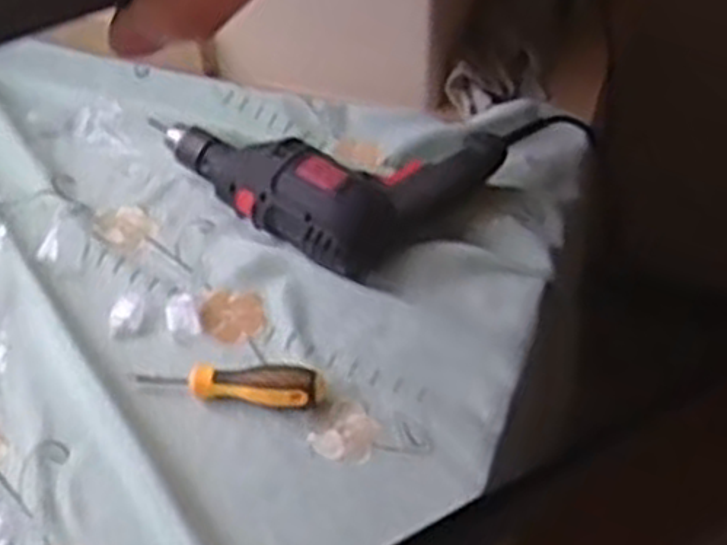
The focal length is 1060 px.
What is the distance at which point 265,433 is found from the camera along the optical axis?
32.06 inches

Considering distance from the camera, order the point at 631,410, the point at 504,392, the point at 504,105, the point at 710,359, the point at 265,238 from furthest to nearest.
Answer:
the point at 710,359 → the point at 631,410 → the point at 504,105 → the point at 265,238 → the point at 504,392

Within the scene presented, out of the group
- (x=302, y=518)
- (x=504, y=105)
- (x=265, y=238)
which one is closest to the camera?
(x=302, y=518)

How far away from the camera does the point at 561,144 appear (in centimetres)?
102.3

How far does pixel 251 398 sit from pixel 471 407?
0.17m

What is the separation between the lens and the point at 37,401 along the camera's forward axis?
846 millimetres

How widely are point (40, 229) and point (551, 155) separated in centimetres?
48.6

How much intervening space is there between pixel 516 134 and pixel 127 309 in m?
0.40

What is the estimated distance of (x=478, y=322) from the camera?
893 millimetres

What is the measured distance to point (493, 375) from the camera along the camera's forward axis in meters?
0.85

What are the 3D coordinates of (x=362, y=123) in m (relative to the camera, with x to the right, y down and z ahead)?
(-0.002, -0.152, 1.078)

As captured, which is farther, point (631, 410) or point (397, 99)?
point (631, 410)

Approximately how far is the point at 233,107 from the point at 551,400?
0.44m

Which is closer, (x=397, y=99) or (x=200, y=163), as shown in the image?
(x=200, y=163)

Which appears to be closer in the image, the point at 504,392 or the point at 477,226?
the point at 504,392

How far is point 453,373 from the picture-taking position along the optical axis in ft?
2.80

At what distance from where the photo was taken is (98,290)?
92.5cm

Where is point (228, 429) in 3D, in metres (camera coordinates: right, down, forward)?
(-0.105, 0.121, 0.816)

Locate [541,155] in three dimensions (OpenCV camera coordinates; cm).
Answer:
(16.9, -11.2, 101.9)

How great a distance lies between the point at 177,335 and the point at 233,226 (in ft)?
0.44

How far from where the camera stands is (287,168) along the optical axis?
934 millimetres

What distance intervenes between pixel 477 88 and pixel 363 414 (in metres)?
0.40

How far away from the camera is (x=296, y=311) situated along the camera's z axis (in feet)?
2.96
